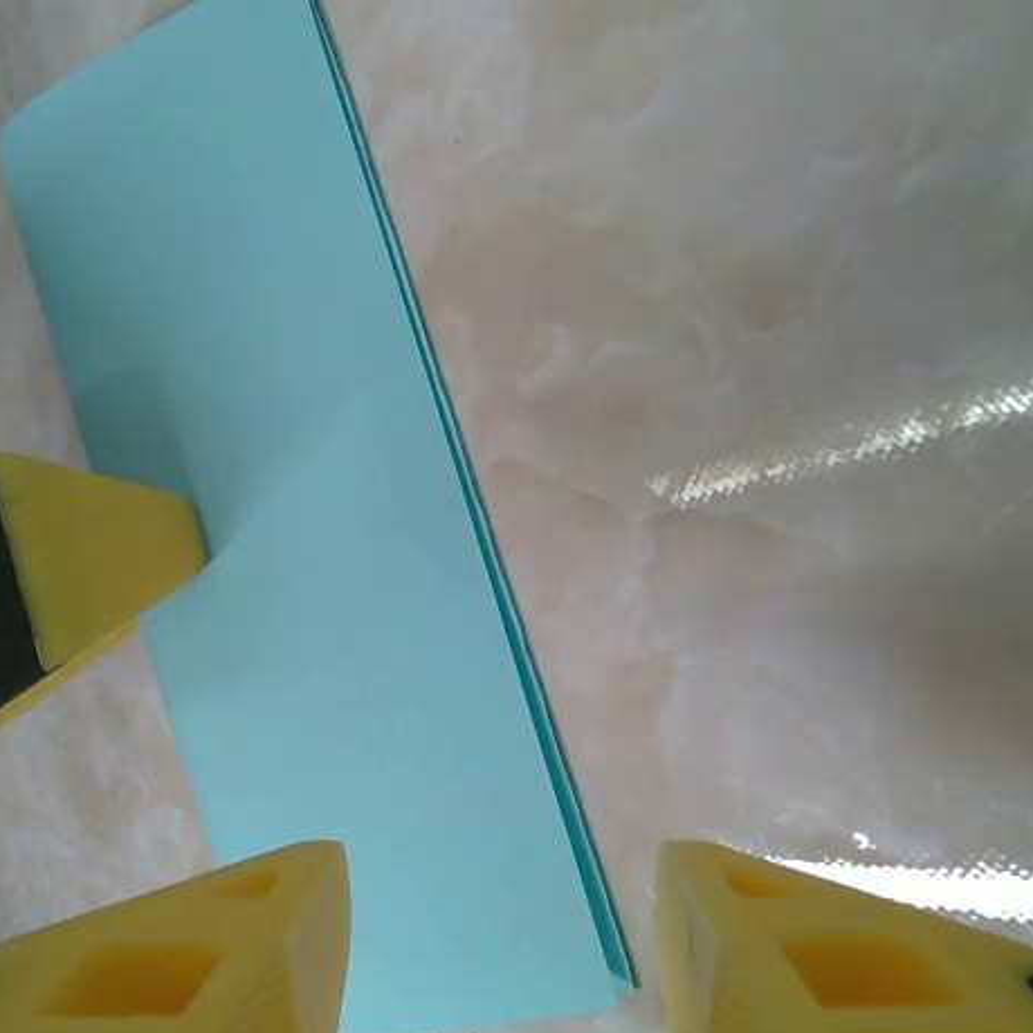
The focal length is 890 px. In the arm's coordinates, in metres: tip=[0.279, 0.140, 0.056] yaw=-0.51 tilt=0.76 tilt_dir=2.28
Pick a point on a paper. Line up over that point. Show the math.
Paper: pixel (351, 686)
Where the gripper would land: (724, 736)
Offset right in the image ≈ -0.085 m
Offset up in the image ≈ -0.014 m, after correcting for the viewing angle (in raw pixels, the point is above the landing spot)
Image right, in the arm's axes = (cos(yaw), sin(yaw)) = (cos(-0.51), sin(-0.51)) = (0.873, -0.488)
Image up, in the arm's axes = (-sin(yaw), cos(yaw)) = (0.488, 0.873)
Move = offset right · image right + offset up · image up = -0.085 · (0.873, -0.488) + (-0.014) · (0.488, 0.873) = (-0.081, 0.029) m
Goal = tip + move = (0.279, 0.140) + (-0.081, 0.029) = (0.198, 0.169) m
Distance to move = √((-0.081)² + 0.029²) = 0.086 m
Lined up before the move (within 0.02 m)? 0.086 ≥ 0.02, so no
